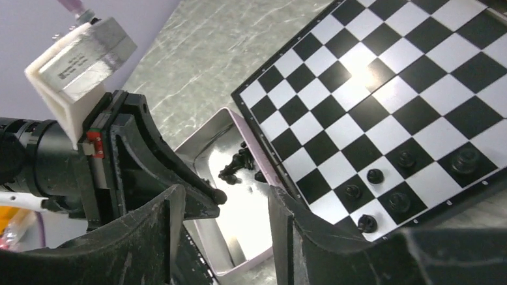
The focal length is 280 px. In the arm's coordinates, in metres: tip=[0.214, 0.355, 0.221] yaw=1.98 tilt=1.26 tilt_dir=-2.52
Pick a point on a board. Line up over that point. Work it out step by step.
Board: pixel (376, 96)
Going straight down, the gripper lands at: (332, 221)
Error right in the image ~ 0.065 m
Error up in the image ~ 0.130 m
Image right, in the arm's axes = (cos(yaw), sin(yaw)) = (cos(1.98), sin(1.98)) = (-0.398, 0.917)
Image up, in the arm's axes = (-sin(yaw), cos(yaw)) = (-0.917, -0.398)
Move = error right * image right + error up * image up = 0.065 * (-0.398, 0.917) + 0.130 * (-0.917, -0.398) = (-0.145, 0.008) m
Target = tip + move = (0.214, 0.355) + (-0.145, 0.008) = (0.069, 0.363) m
Distance to move = sqrt((-0.145)**2 + 0.008**2) = 0.145 m
Lined up before moving (within 0.02 m)? 0.145 >= 0.02, so no
